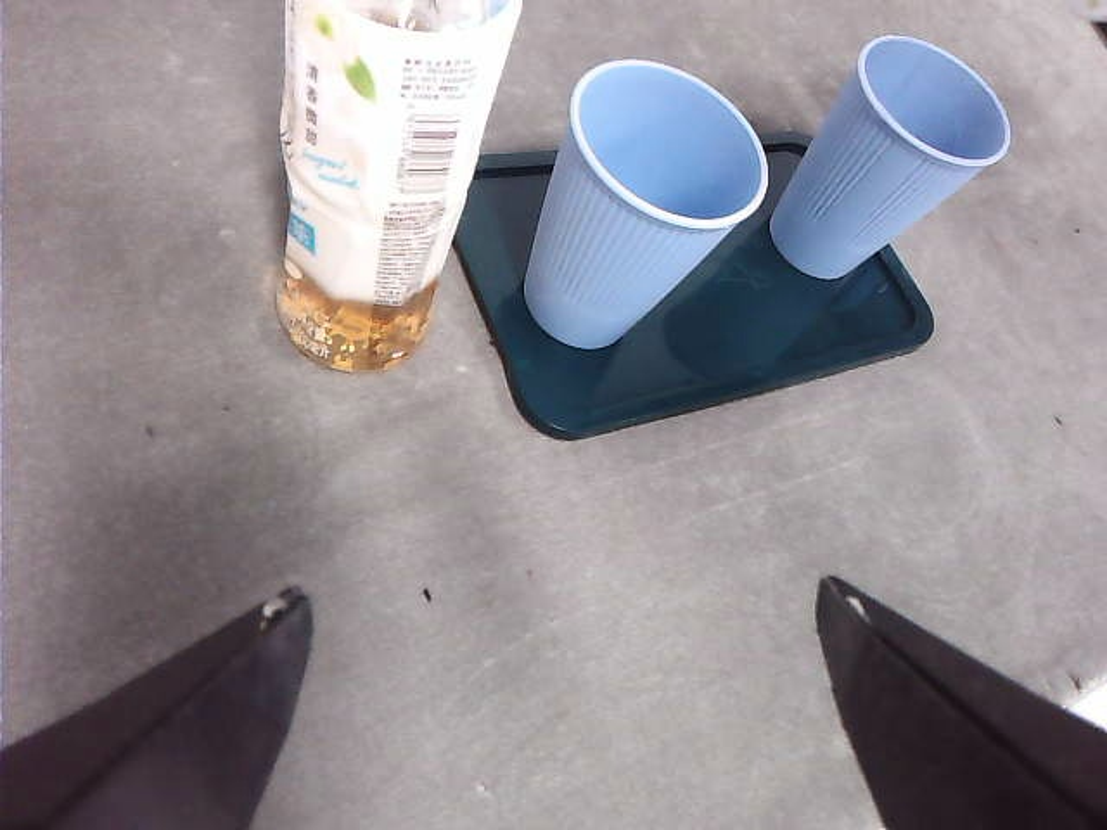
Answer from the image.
how far is it the label seen at (x=386, y=108) to the cup seen at (x=663, y=168)
[millimetres] A rough figure will do. Approx. 163 mm
width of the cup seen at (x=663, y=168), in millimetres? A rough figure will do. Approx. 75 mm
I'm curious how long the cup seen at (x=663, y=168) is. [millimetres] A rough figure will do. Approx. 121 mm
Quick one: depth of the cup seen at (x=663, y=168), in millimetres? A rough figure will do. Approx. 354 mm
how far away is the label seen at (x=386, y=108) from the camera in this shot
[millimetres] A rough figure will do. Approx. 224 mm
